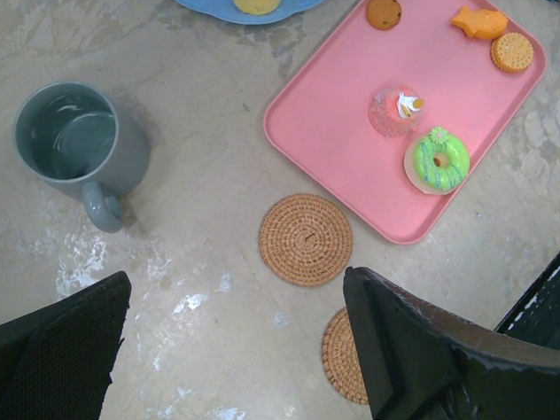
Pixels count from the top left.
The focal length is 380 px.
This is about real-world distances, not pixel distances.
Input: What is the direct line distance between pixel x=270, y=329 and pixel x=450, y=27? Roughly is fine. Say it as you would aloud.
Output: Forty-one centimetres
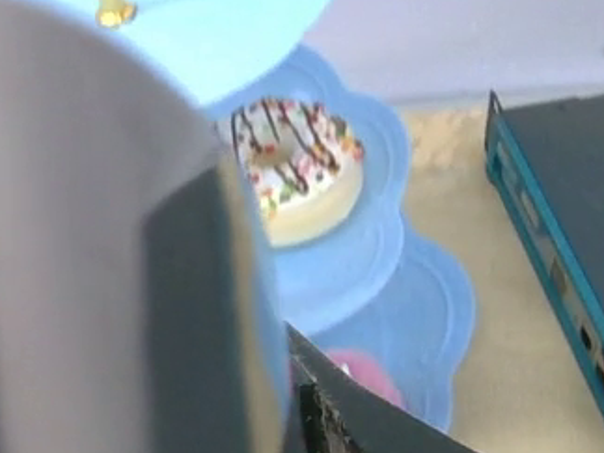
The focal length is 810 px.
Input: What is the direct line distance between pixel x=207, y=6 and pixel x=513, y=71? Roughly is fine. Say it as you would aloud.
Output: Thirty-four centimetres
